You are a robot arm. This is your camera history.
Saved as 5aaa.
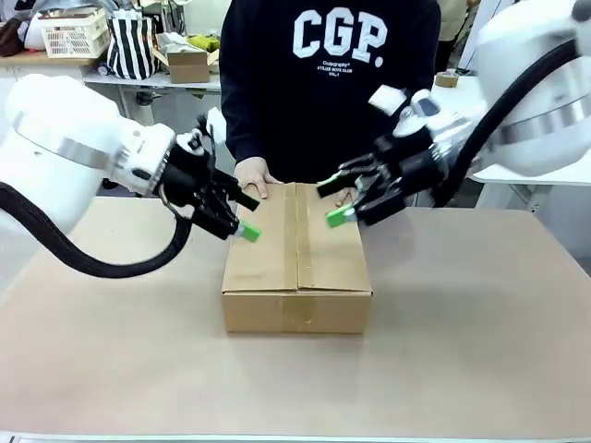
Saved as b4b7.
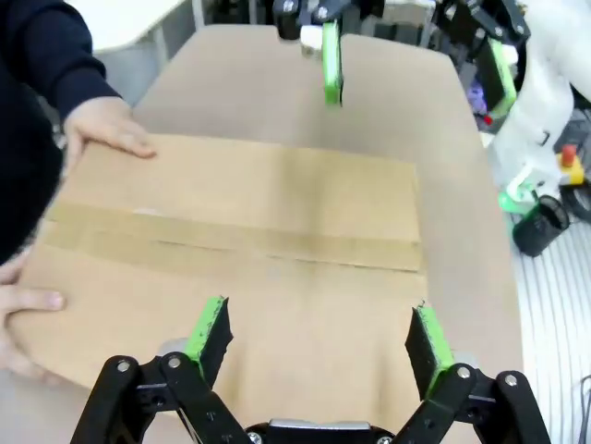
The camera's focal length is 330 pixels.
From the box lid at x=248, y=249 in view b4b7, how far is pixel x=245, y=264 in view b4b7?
The estimated distance from pixel x=245, y=264 in view b4b7 to the box lid at x=248, y=249 in view b4b7 is 13 millimetres.
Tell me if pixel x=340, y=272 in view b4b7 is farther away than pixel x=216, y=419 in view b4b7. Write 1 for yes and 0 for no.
1
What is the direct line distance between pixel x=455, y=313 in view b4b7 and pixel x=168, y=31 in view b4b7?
The segment joining pixel x=455, y=313 in view b4b7 and pixel x=168, y=31 in view b4b7 has a length of 1150 millimetres.
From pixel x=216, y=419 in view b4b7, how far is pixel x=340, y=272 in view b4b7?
The actual distance between pixel x=216, y=419 in view b4b7 and pixel x=340, y=272 in view b4b7 is close to 175 millimetres.
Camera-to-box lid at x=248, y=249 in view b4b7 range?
The box lid at x=248, y=249 in view b4b7 lies at roughly 247 millimetres from the camera.
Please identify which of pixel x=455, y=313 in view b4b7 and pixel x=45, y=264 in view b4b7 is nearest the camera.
For pixel x=455, y=313 in view b4b7 versus pixel x=45, y=264 in view b4b7, closer to the camera is pixel x=45, y=264 in view b4b7.
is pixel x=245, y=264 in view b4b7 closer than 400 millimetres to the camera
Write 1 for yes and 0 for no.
1
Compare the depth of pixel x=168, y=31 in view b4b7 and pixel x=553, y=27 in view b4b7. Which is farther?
When pixel x=168, y=31 in view b4b7 and pixel x=553, y=27 in view b4b7 are compared by camera distance, the farther is pixel x=168, y=31 in view b4b7.
